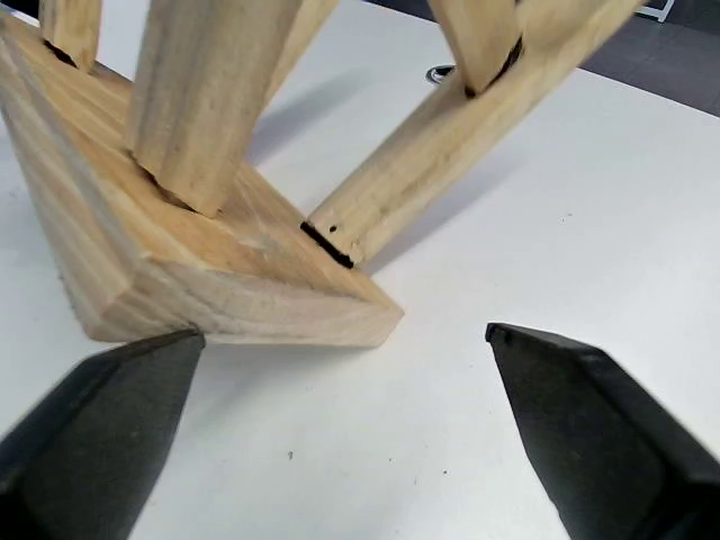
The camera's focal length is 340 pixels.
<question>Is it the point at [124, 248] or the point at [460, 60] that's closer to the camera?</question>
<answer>point at [124, 248]</answer>
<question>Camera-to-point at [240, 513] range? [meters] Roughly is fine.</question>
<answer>0.15</answer>
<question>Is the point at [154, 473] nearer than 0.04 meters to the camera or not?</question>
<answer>no</answer>
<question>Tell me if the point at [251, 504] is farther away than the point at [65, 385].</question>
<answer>yes</answer>
